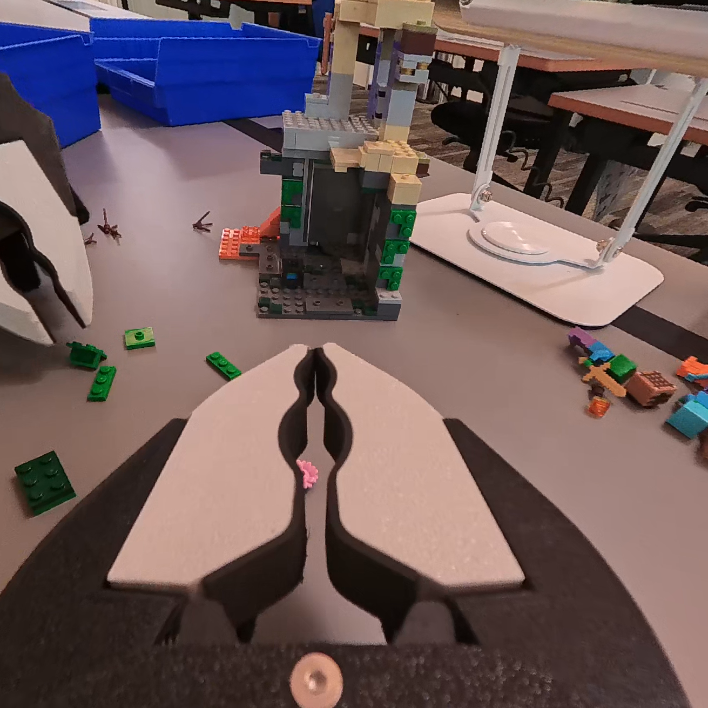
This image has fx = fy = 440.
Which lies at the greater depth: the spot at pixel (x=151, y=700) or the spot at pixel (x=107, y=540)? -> Checking the spot at pixel (x=151, y=700) against the spot at pixel (x=107, y=540), the farther from the camera turns out to be the spot at pixel (x=107, y=540).
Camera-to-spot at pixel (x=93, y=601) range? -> The spot at pixel (x=93, y=601) appears at a camera distance of 5.6 cm.
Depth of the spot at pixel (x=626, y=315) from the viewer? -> The depth of the spot at pixel (x=626, y=315) is 36.0 cm.
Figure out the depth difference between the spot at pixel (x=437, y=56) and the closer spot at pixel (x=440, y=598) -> Seen from the camera, the spot at pixel (x=437, y=56) lies further off than the spot at pixel (x=440, y=598) by about 255.9 cm.
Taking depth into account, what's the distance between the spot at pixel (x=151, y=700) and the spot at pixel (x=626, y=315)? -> The 3D distance between the spot at pixel (x=151, y=700) and the spot at pixel (x=626, y=315) comes to 39.6 cm.
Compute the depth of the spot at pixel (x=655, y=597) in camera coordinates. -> The depth at the spot at pixel (x=655, y=597) is 18.0 cm.
